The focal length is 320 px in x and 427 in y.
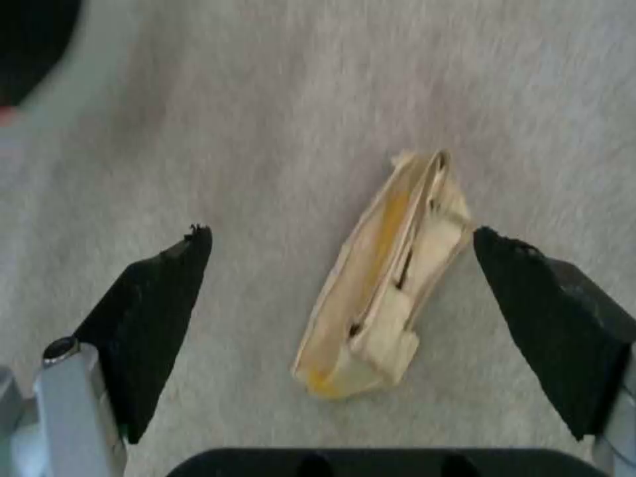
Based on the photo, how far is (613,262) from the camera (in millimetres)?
266

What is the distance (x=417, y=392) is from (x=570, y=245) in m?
0.160

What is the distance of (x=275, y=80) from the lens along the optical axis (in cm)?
33.4

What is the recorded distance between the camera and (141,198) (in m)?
0.334

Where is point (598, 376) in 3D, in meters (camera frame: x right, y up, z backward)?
(0.065, -0.024, -0.075)

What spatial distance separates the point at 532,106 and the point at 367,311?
0.212 m

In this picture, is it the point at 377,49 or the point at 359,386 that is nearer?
the point at 359,386

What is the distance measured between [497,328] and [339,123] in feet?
0.648

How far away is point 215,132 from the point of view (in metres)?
0.334

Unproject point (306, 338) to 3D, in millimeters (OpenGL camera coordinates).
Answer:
(-10, -64, -276)

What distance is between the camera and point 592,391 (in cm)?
7.7

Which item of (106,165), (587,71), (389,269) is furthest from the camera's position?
(106,165)

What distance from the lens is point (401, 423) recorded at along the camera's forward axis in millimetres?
270

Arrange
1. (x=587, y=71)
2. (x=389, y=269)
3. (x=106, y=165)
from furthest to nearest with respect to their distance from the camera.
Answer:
(x=106, y=165) > (x=587, y=71) > (x=389, y=269)

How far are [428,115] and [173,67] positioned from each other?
273 mm

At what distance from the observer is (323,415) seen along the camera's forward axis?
27.9 centimetres

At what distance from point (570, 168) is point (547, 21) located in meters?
0.109

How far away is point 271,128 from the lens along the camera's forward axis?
0.326 metres

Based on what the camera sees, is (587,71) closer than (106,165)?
Yes

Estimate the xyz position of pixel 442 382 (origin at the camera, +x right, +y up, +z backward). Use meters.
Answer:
(0.104, -0.090, -0.270)

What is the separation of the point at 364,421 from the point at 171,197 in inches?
9.69

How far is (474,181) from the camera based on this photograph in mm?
291
